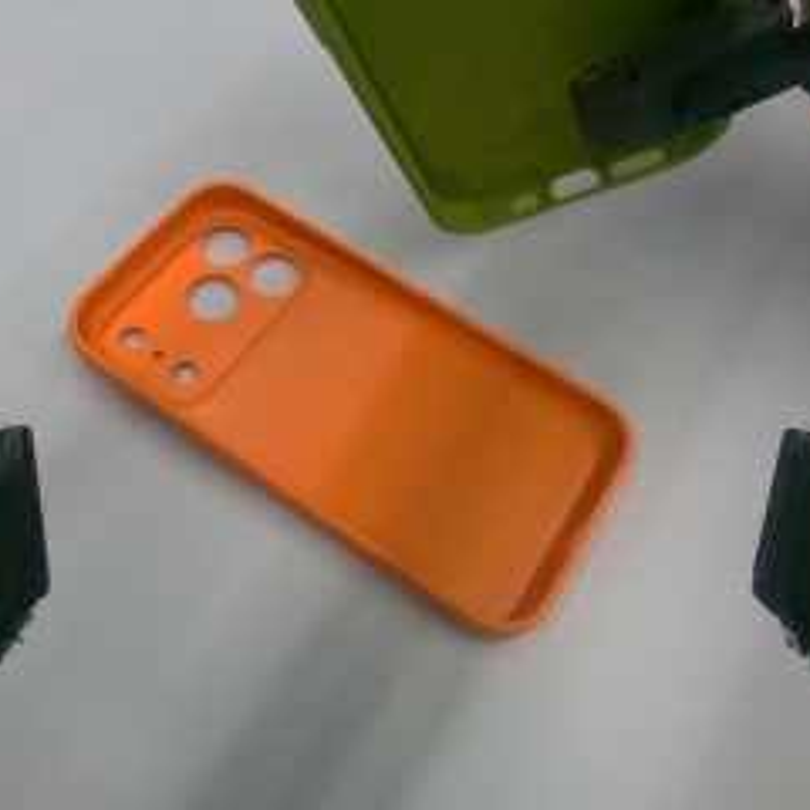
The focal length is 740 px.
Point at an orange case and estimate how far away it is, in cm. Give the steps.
Pixel: (352, 406)
Endpoints: (120, 263), (586, 543)
Span in the image = √((586 − 120)² + (543 − 263)²) = 544 px
Actual span ≈ 15.7 cm
Depth = focal length × actual span / span in the image = 740 × 15.7 / 544 = 21.4 cm
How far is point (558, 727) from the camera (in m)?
0.178
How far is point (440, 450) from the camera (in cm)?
20.7
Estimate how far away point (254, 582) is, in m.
0.192
